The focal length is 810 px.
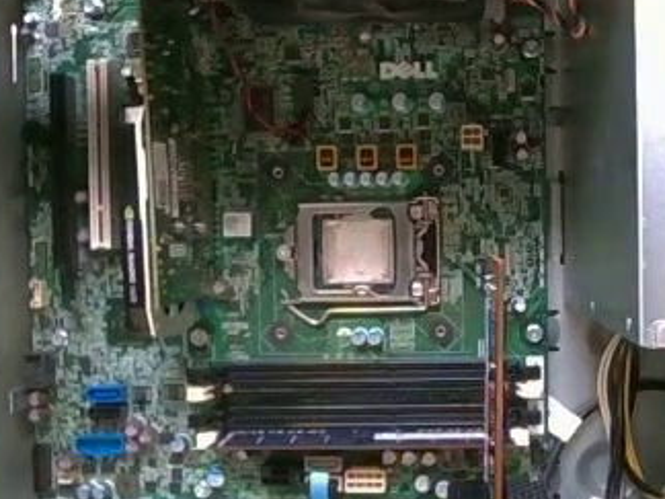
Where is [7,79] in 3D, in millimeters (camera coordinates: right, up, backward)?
(-149, 79, -396)

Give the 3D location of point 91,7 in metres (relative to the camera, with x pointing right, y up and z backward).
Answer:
(-0.110, 0.112, -0.392)

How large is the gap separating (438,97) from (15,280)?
21.2 centimetres

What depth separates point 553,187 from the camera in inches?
14.77

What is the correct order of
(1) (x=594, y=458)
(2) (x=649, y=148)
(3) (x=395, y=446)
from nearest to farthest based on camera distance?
(2) (x=649, y=148) → (3) (x=395, y=446) → (1) (x=594, y=458)

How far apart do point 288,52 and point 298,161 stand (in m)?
0.05

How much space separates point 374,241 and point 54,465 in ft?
0.62

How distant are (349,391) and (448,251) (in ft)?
0.26

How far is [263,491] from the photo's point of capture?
15.36 inches

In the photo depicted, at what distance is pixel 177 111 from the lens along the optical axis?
0.35 metres

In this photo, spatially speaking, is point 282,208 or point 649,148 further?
point 282,208

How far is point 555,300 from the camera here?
1.242 feet

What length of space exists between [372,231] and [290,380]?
0.08 meters

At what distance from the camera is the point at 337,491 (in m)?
0.38

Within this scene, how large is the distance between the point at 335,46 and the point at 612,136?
0.16 m

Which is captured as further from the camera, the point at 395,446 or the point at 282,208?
the point at 282,208

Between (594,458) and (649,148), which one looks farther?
(594,458)

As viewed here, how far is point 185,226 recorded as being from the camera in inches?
13.78

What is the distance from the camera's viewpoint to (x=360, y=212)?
0.38 metres

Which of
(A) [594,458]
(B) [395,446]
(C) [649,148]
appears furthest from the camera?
(A) [594,458]

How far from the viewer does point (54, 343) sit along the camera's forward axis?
400 mm

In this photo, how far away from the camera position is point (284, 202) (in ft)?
1.27

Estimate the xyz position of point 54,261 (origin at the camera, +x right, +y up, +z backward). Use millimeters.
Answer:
(-128, -6, -396)
